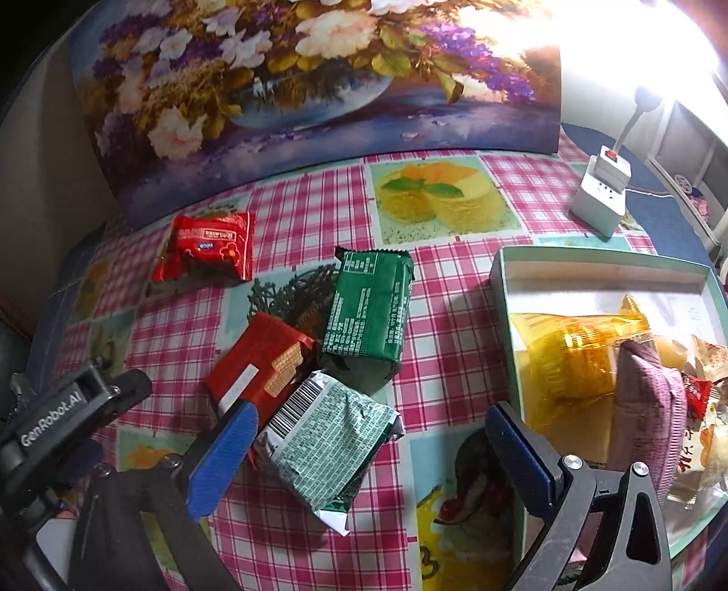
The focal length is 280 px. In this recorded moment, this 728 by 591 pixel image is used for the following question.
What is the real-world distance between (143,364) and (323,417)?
0.187 m

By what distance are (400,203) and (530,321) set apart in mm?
144

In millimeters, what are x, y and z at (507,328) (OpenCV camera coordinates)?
(71, 4, 131)

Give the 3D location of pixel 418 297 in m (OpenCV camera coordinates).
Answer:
(0.032, -0.015, 0.177)

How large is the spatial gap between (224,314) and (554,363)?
0.711ft

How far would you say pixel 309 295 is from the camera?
0.620 feet

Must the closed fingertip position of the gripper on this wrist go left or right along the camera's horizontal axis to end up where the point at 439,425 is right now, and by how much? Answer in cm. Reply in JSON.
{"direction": "right", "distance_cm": 3.7}

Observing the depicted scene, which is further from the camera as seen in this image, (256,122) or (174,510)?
(256,122)

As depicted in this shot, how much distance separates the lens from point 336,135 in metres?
0.239

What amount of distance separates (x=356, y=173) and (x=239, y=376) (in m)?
0.213

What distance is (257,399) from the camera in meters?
0.128

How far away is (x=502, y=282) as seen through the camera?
0.458 feet

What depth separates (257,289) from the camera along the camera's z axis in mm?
198

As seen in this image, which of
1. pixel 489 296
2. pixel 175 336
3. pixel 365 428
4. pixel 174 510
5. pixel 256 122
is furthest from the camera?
pixel 256 122

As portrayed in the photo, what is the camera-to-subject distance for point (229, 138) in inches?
8.91

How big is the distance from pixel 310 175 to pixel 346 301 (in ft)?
0.588

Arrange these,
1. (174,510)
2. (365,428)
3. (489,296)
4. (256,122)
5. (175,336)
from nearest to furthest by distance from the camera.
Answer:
(174,510) → (365,428) → (489,296) → (175,336) → (256,122)

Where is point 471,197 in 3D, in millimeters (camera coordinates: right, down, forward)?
(88, -105, 212)

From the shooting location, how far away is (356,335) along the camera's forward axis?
143mm

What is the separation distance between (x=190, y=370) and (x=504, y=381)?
21.3 centimetres

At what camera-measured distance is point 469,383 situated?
0.148 m

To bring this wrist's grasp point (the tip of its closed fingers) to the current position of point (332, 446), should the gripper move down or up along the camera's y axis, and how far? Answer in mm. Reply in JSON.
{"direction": "down", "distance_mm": 22}

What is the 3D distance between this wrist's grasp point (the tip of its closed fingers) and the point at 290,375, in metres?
0.046

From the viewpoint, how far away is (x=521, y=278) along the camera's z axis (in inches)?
6.45

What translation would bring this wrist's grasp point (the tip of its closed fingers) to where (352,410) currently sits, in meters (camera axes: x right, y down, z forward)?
(-0.009, 0.006, -0.003)

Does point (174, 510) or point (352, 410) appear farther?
point (352, 410)

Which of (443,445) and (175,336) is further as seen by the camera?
(175,336)
